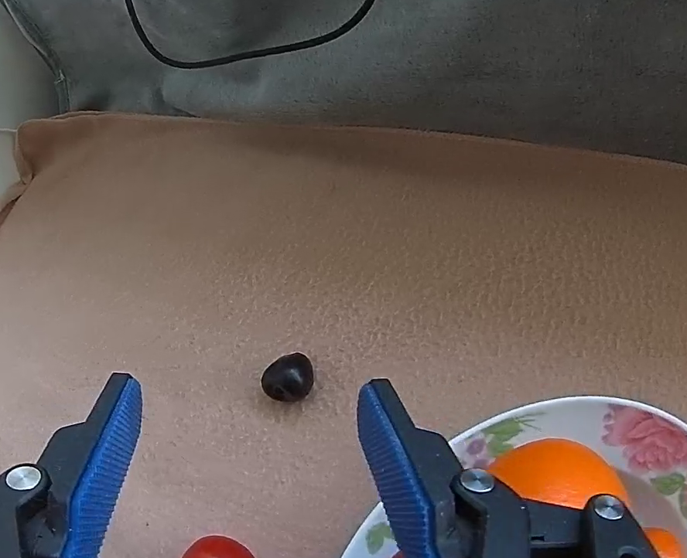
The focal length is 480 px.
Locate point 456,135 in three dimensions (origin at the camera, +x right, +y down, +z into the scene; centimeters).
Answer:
(6.8, -8.2, 26.6)

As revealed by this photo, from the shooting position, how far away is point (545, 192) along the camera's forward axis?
0.806ft

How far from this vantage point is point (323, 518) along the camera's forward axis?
192 mm

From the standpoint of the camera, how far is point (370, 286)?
248 millimetres

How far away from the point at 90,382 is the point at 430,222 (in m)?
0.22

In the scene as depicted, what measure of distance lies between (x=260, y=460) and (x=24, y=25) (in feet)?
1.31

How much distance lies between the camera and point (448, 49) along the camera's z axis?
0.679ft

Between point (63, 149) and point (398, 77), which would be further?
point (63, 149)

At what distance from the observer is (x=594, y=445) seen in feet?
0.55

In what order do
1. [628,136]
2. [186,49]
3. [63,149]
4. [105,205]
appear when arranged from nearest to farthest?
[628,136], [186,49], [105,205], [63,149]

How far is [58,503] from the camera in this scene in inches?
2.54

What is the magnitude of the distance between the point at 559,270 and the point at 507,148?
0.254ft

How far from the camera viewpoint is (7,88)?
1.090 feet

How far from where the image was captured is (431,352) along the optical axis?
22.4 centimetres

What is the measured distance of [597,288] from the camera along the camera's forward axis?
0.714 feet

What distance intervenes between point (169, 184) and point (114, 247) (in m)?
0.06

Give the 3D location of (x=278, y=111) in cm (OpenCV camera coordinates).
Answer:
(-3.9, -10.7, 29.0)

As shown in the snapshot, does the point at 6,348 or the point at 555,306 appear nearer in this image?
the point at 555,306

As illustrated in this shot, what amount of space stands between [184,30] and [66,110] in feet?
0.62

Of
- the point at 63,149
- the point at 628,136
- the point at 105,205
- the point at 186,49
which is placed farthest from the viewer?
the point at 63,149

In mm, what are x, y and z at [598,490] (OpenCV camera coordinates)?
(78, 61, 117)

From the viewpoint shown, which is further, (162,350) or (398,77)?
(162,350)

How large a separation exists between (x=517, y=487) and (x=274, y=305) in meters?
0.17
